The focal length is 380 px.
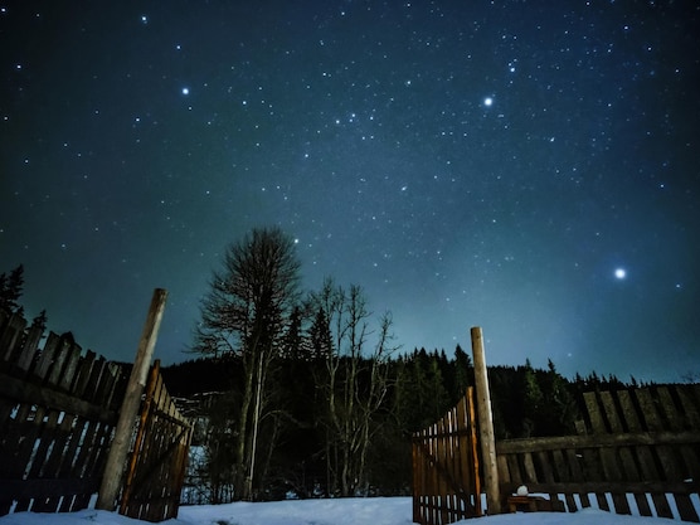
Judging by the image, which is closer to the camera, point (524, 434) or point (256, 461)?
point (256, 461)

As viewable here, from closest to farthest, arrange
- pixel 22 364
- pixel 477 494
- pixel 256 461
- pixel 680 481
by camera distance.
pixel 22 364 < pixel 680 481 < pixel 477 494 < pixel 256 461

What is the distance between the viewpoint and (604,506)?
485 cm

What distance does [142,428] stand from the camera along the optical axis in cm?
498

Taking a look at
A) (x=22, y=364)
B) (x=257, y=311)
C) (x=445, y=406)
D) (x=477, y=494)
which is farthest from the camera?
(x=445, y=406)

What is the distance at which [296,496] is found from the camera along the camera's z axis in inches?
871

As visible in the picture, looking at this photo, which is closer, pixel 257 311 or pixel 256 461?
pixel 257 311

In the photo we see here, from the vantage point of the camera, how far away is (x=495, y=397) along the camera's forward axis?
150 feet

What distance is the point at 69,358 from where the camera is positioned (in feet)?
12.4

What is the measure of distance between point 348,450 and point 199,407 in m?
9.42

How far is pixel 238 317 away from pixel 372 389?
304 inches

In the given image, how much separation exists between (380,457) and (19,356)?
24.1 metres

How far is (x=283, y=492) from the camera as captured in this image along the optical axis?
72.5ft

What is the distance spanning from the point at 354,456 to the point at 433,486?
1262 cm

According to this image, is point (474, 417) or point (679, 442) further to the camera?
point (474, 417)

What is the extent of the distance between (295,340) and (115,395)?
14723mm

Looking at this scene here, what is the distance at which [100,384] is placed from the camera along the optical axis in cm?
446

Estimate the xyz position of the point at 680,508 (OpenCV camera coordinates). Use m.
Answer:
(3.89, 2.90, 4.48)

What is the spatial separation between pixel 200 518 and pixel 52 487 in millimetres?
5669

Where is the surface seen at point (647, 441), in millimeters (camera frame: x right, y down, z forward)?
(3782, 2285, 4839)

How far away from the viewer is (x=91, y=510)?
4.05 metres

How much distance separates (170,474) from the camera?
7195mm

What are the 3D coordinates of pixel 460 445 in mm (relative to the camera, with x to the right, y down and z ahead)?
(1838, 3071, 6315)
